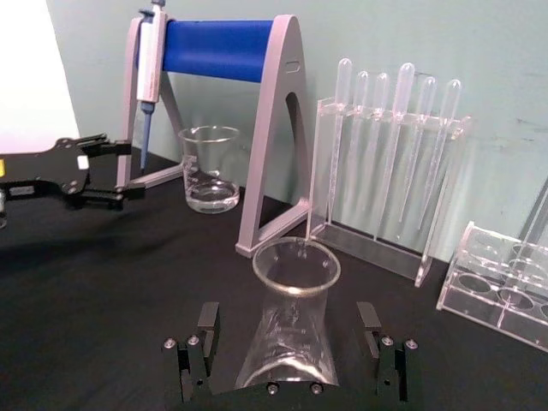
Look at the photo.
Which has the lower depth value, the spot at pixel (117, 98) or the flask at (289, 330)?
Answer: the flask at (289, 330)
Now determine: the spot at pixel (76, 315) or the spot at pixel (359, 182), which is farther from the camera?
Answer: the spot at pixel (359, 182)
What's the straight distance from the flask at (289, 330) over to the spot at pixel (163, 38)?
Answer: roughly 436 mm
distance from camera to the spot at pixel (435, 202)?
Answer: roughly 406 mm
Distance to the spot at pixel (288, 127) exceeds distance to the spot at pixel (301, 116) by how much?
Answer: roughly 75 mm
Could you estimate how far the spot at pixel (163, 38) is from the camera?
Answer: roughly 459 mm
